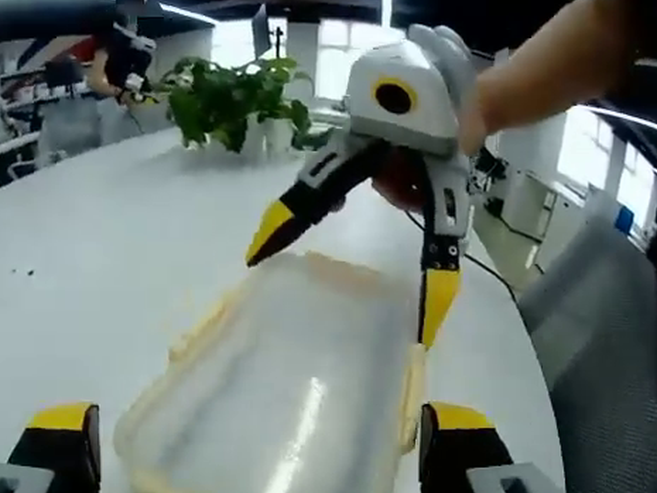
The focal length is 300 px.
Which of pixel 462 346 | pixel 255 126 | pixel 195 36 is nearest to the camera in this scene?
pixel 462 346

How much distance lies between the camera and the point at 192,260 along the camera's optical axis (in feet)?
0.995

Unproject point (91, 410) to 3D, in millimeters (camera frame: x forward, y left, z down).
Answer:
(68, 80, 57)

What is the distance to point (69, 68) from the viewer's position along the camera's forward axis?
2183mm

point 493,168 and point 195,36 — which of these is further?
point 195,36

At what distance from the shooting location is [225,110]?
0.598 meters

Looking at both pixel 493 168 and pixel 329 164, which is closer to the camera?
pixel 329 164

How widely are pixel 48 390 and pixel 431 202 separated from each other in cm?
30.1

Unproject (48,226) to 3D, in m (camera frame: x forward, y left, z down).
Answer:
(0.312, 0.426, -0.041)

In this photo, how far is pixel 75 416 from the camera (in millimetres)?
60

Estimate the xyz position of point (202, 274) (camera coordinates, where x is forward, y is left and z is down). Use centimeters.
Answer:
(28.5, 12.7, 2.8)

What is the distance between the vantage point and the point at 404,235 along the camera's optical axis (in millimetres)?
464

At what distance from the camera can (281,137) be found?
719mm

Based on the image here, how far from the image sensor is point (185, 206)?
1.396 ft

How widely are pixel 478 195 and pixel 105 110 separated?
14.961 ft

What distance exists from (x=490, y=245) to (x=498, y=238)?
0.346 m

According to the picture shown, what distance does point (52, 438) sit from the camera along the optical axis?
0.148ft

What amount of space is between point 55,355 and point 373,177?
300 mm

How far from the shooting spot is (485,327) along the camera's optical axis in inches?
11.55

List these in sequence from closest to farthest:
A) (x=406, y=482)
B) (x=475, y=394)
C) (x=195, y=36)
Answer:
(x=406, y=482) → (x=475, y=394) → (x=195, y=36)

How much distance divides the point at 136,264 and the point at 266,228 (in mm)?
180

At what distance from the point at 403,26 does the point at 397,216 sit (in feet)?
18.478

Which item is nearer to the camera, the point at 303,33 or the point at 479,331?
the point at 479,331
